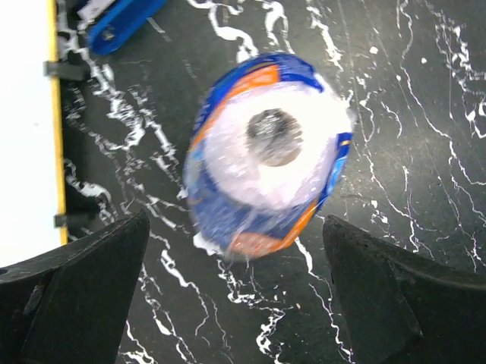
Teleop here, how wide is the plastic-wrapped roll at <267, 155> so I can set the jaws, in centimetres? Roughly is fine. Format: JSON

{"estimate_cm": 10}

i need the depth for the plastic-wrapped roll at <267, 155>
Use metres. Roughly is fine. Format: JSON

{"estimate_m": 0.18}

